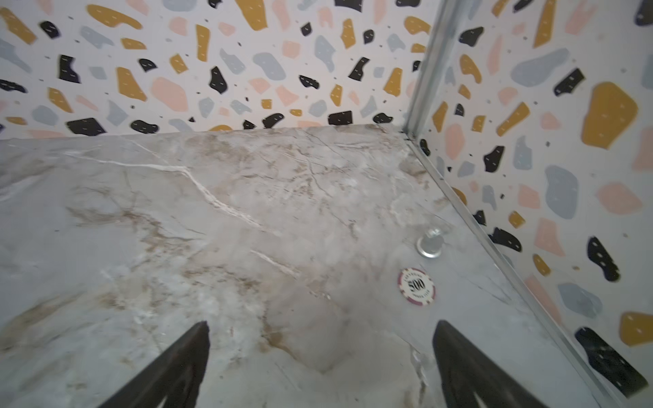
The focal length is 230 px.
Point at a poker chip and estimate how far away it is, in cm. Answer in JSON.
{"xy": [417, 286], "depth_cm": 25.3}
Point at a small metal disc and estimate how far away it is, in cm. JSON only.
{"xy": [430, 243], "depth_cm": 26.3}
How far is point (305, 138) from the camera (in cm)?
44.5
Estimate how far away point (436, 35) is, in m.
0.409
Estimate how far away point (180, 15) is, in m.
0.354
